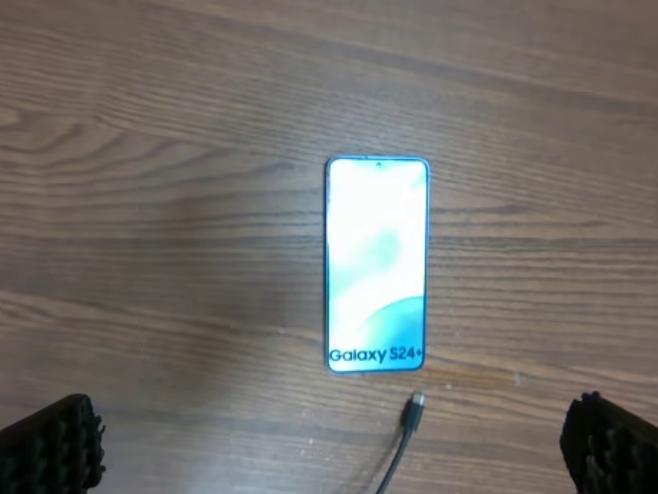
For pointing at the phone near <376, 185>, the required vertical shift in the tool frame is down.
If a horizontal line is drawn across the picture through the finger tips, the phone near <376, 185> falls above it.
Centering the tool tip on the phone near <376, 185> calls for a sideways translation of 3.9cm to the right.
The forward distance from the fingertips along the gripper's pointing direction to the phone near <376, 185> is 25.3cm.
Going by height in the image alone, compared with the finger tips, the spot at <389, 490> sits lower.
